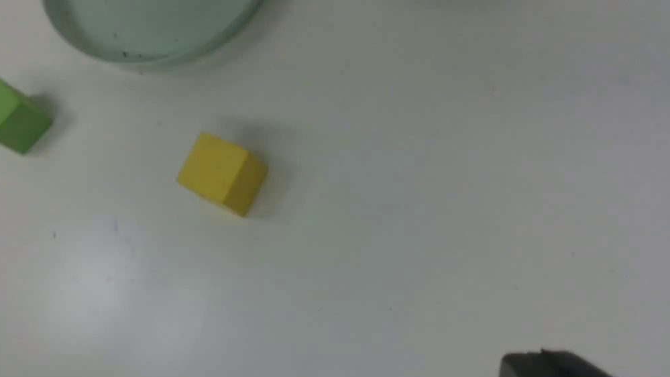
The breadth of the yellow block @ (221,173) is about 4.7 cm.
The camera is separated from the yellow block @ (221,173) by 35.9 cm.
